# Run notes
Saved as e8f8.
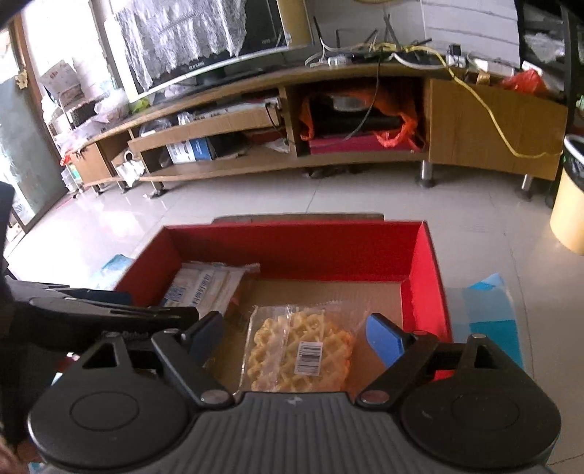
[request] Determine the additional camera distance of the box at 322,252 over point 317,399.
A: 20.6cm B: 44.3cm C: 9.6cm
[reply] A
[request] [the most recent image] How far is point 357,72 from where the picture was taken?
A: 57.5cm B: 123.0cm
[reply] A
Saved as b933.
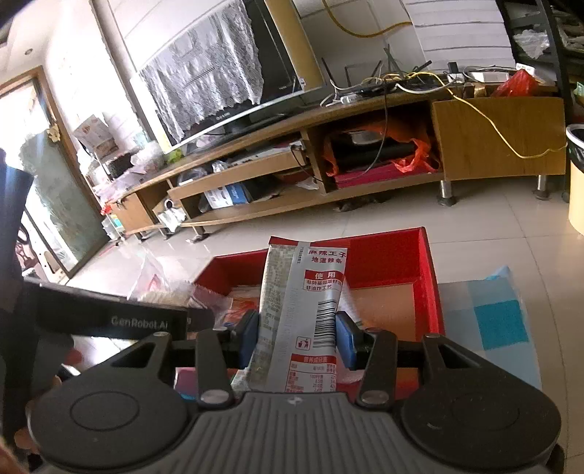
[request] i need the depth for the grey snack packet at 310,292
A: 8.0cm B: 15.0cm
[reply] B
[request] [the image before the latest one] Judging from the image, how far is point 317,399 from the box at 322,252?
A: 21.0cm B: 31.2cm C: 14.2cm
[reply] A
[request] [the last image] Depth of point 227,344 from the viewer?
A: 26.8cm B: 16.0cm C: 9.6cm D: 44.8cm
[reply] C
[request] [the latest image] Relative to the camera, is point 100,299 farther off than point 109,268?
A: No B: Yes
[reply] A
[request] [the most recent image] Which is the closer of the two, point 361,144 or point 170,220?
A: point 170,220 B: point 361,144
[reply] B
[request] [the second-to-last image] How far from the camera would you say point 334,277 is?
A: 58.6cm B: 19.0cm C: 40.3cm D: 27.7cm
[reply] D
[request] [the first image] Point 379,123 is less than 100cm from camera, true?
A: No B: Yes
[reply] B
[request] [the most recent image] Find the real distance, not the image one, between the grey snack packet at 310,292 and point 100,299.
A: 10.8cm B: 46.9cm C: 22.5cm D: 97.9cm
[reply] A
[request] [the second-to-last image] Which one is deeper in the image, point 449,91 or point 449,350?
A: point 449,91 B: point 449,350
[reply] A
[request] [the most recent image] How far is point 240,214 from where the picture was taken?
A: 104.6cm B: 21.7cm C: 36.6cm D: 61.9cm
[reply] A
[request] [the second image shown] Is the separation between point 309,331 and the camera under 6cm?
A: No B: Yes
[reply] A
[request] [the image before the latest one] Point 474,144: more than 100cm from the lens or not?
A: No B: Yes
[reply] A
